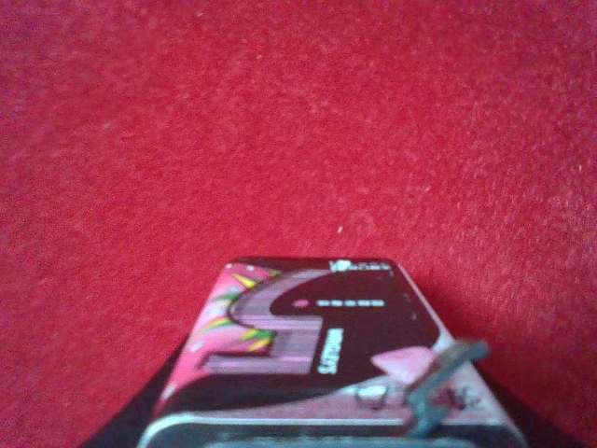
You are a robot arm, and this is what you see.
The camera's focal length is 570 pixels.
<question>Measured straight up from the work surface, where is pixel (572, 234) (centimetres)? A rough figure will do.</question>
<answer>0 centimeters</answer>
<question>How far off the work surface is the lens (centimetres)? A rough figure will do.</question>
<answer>16 centimeters</answer>
